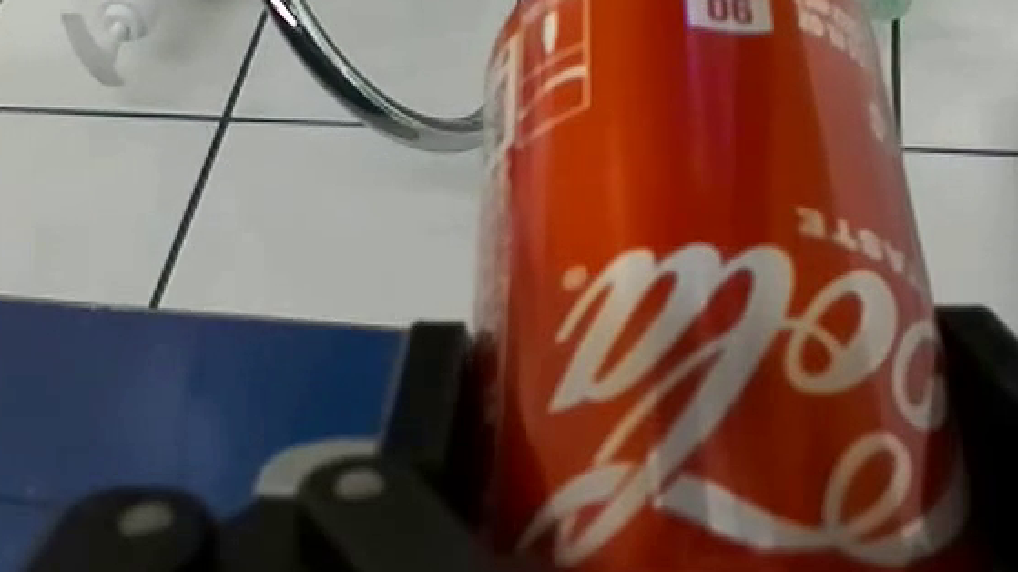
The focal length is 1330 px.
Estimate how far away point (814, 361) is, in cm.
13.4
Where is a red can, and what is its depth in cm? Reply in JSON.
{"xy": [709, 345], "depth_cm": 13.5}
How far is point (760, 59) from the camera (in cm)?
15.7
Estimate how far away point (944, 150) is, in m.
0.745
